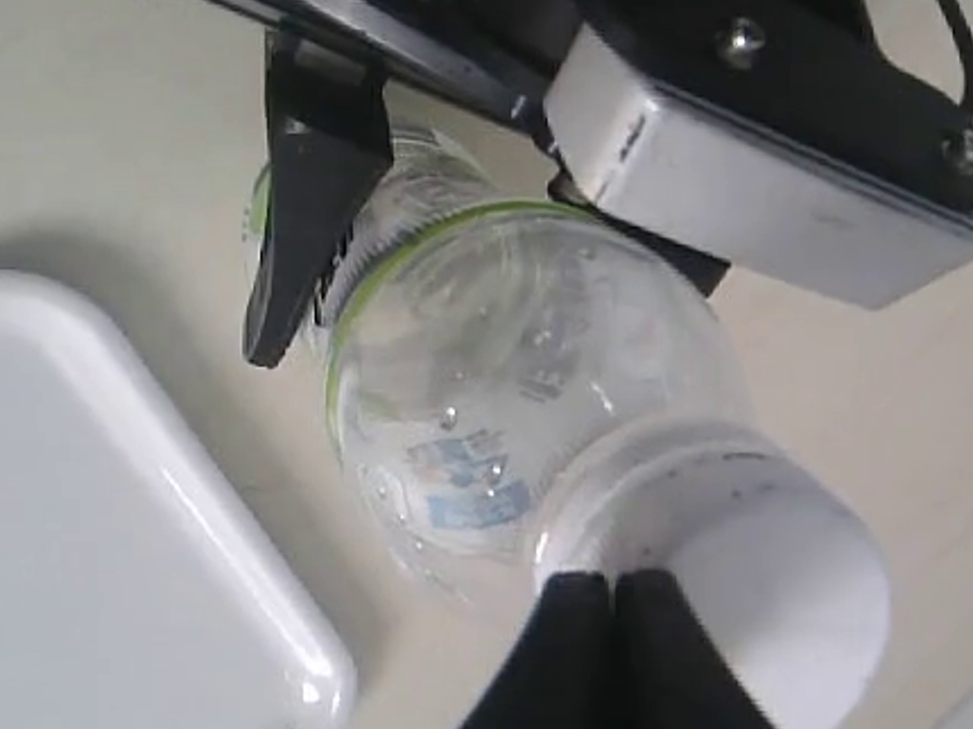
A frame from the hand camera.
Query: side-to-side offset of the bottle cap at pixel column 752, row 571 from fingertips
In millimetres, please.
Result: right by 14 millimetres
